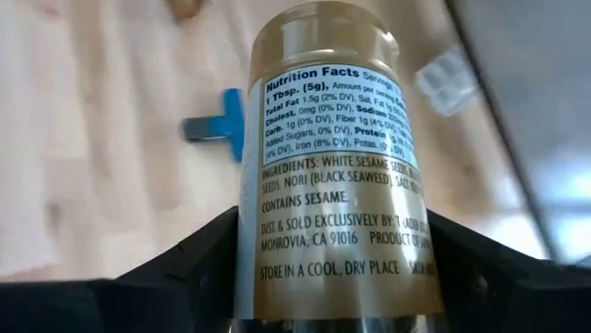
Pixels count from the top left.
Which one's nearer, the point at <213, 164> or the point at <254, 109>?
The point at <254, 109>.
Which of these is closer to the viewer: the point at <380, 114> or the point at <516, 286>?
The point at <516, 286>.
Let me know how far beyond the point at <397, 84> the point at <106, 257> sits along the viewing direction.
7.4 inches.
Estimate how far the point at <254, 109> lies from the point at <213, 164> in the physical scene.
9.5 inches.
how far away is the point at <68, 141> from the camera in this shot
11.5 inches.
